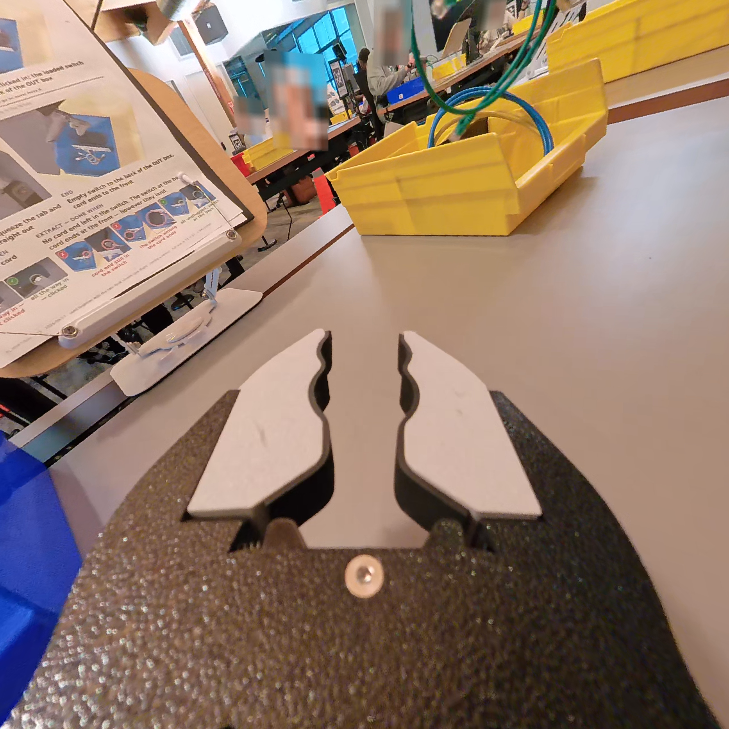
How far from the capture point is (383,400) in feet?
0.77

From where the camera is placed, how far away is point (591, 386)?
0.18 meters

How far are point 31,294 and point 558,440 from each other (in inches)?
17.82

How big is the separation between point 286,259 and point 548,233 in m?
0.43

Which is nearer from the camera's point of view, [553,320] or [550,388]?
[550,388]

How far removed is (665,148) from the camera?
35.4 centimetres

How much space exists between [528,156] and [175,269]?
19.11 inches

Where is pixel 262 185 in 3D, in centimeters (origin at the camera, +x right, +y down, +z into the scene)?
(-59.0, -103.1, 179.3)

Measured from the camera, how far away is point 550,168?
318 mm

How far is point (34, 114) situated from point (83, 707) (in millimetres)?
509

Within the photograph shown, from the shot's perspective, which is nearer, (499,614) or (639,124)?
(499,614)

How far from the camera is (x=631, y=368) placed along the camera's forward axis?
18.1cm

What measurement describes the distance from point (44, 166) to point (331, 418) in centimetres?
39.1

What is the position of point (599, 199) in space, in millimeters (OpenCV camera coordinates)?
(246, -175, 328)

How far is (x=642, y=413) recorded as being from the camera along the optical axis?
0.528 feet

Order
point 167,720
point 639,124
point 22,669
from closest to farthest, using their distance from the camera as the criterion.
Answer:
point 167,720 < point 22,669 < point 639,124

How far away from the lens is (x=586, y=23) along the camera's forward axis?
0.56 meters

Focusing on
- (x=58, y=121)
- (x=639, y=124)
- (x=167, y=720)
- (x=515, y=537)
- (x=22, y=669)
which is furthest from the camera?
(x=639, y=124)

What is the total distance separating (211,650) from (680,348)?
0.25m

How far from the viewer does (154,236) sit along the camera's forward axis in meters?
0.35

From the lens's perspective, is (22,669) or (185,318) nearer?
(22,669)

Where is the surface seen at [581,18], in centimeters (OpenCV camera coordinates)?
(70.9, -113.5, 101.0)

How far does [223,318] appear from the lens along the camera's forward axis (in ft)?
1.54
